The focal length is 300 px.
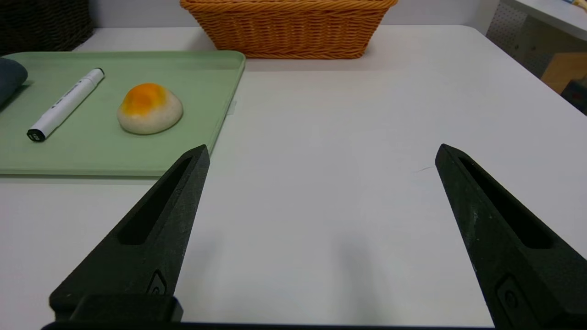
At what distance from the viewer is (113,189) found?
0.250 meters

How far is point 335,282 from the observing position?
18.7 cm

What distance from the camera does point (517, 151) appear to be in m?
0.278

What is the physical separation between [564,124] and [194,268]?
0.381 metres

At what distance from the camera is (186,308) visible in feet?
0.579

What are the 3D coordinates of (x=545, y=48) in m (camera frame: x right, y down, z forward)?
(0.666, -0.315, 0.786)

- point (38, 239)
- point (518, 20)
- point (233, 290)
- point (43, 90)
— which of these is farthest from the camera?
point (518, 20)

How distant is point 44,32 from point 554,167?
66.3 cm

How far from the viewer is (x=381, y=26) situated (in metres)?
0.553

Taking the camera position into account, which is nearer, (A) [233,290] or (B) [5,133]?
(A) [233,290]

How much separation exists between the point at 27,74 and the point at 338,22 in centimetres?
41.6

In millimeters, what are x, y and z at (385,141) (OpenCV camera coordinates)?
(88, -25, 292)

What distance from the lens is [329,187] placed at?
24.8cm

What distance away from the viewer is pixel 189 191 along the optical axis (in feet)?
0.320

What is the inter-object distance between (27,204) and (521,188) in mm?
403

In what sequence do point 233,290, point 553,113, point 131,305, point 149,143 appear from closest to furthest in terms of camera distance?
point 131,305, point 233,290, point 149,143, point 553,113

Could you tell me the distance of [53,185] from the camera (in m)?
0.253

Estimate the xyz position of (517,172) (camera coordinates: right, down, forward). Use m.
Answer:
(0.192, 0.005, 0.256)

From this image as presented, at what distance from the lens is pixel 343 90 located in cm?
37.0

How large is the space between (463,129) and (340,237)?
0.191 meters

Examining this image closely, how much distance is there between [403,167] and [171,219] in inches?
8.77

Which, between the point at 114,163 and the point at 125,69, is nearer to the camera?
the point at 114,163
